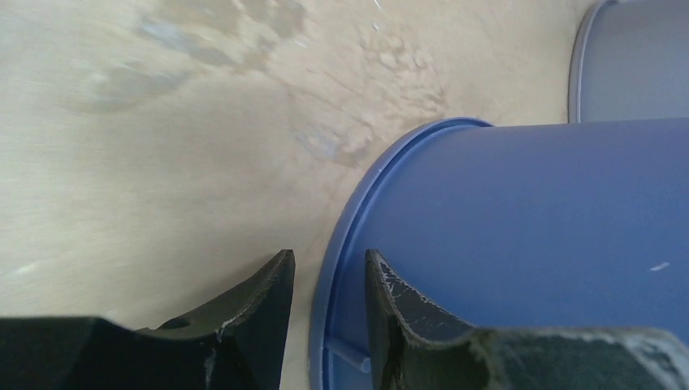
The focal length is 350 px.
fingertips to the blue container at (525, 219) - 8 centimetres
